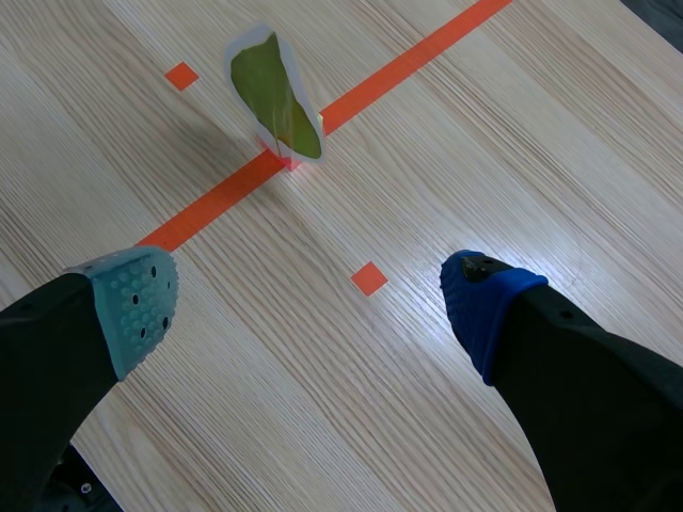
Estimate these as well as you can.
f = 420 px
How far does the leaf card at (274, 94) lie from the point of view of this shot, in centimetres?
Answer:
25.6 centimetres.
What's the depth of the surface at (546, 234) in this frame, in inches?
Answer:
13.2 inches.
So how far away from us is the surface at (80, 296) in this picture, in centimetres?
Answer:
8.9 centimetres.
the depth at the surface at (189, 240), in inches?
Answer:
11.6 inches.
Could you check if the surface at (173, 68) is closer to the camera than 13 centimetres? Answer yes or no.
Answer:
No.
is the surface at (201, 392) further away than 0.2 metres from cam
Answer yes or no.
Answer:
Yes.
